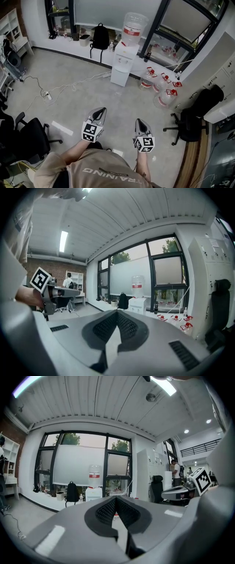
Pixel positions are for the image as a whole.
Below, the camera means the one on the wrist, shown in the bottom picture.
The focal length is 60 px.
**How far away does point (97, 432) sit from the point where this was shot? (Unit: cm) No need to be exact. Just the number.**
171

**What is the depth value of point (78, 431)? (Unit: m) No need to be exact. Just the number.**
1.49

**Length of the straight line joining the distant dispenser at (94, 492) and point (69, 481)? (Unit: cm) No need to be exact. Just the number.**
108

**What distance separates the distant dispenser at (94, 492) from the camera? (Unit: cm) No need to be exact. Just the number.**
91

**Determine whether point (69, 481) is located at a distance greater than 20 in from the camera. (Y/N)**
Y

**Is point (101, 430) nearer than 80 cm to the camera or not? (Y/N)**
N

